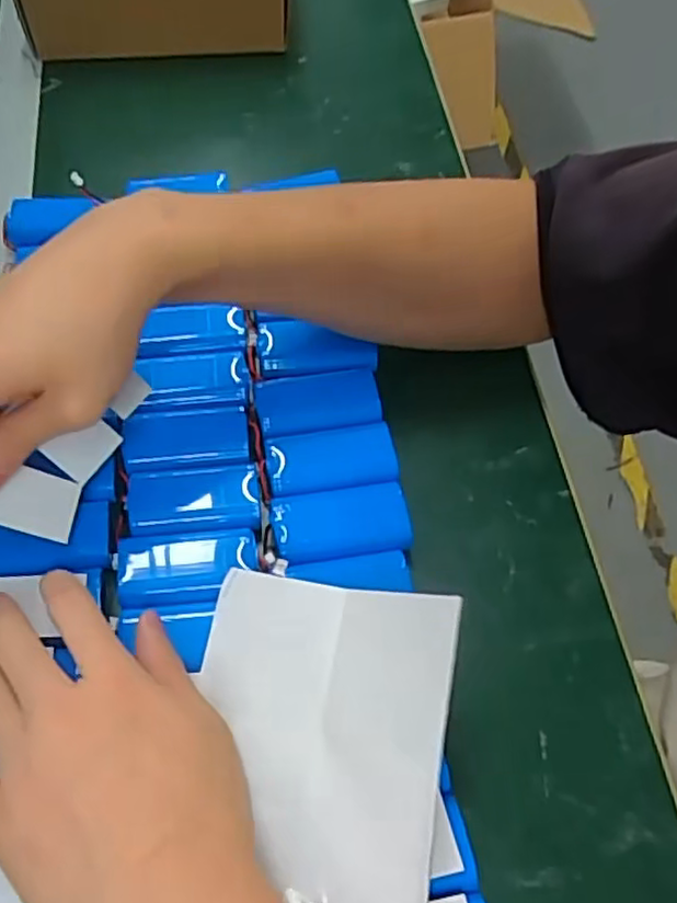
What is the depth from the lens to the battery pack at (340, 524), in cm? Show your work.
Edge pixels: (269, 534), (409, 515)
Physical size across the view: about 7.1 cm
Size in pixels = sqrt((409 - 269)^2 + (534 - 515)^2) = 141 px
Focal length: about 720 px
Depth = focal length * physical size / size in pixels = 720 * 7.1 / 141 = 36.3 cm
